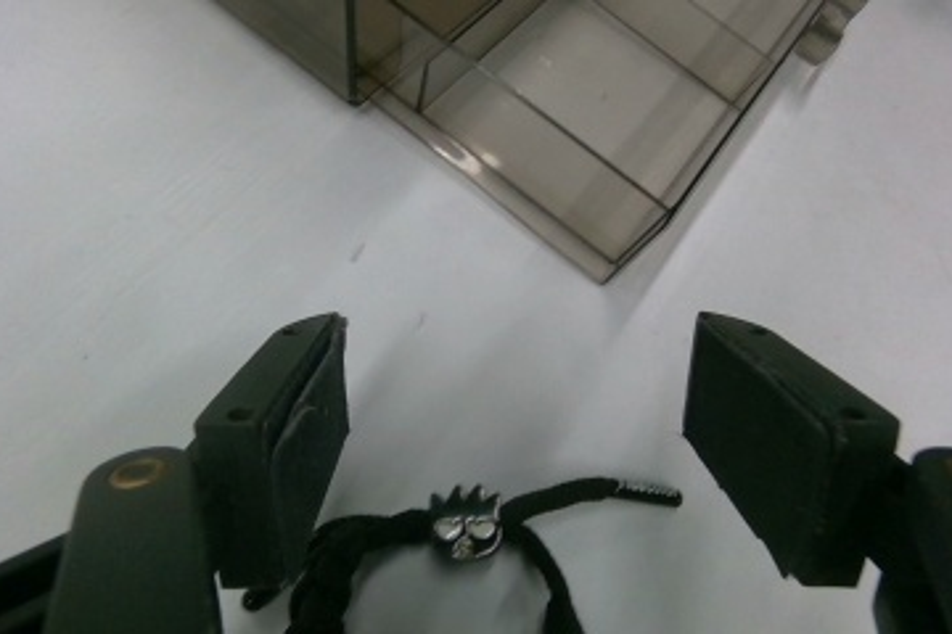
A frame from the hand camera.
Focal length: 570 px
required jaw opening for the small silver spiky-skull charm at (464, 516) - 0.5 inches.
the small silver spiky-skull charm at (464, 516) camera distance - 4.4 inches.
